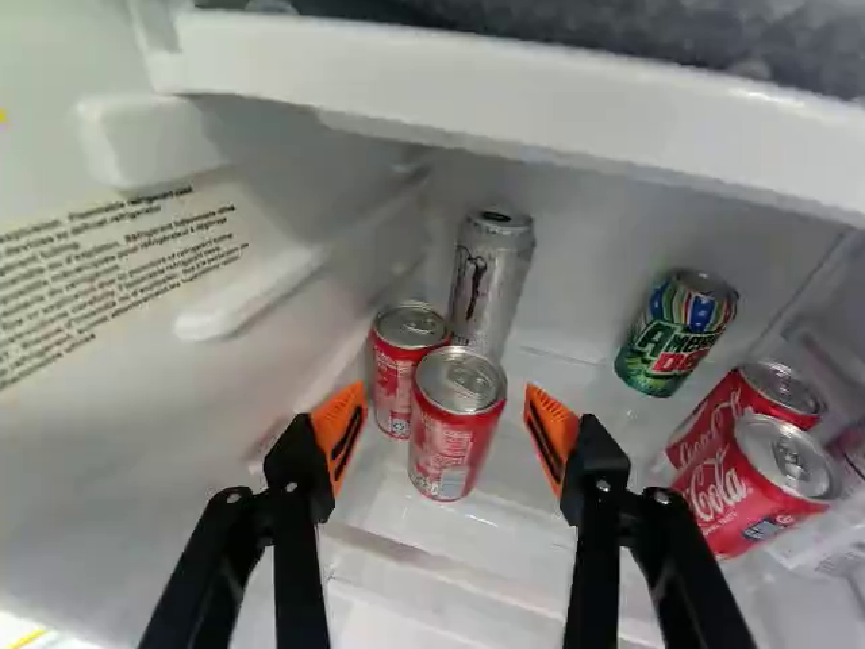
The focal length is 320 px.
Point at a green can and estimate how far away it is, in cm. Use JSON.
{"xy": [689, 311], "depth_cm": 28.1}
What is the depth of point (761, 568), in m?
0.232
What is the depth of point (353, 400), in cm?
16.9
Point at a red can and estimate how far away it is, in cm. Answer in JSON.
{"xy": [461, 388], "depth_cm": 18.7}
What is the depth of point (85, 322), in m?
0.079
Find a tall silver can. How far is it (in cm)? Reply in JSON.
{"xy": [496, 239], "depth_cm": 25.1}
